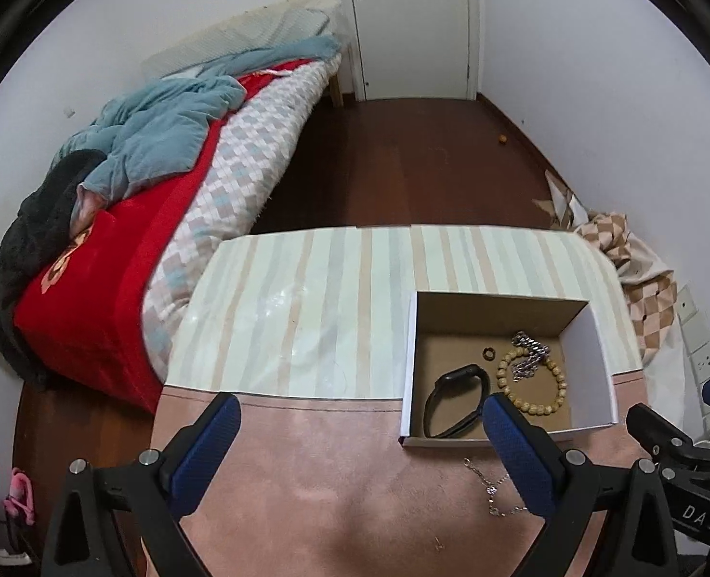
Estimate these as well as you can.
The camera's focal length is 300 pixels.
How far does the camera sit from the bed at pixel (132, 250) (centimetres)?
36 centimetres

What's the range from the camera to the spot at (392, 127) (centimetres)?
158 centimetres

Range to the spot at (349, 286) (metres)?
0.34 metres

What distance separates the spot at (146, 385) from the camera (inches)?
14 inches

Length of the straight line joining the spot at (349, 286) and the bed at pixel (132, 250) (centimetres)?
34 centimetres

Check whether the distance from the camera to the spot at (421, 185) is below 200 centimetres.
Yes

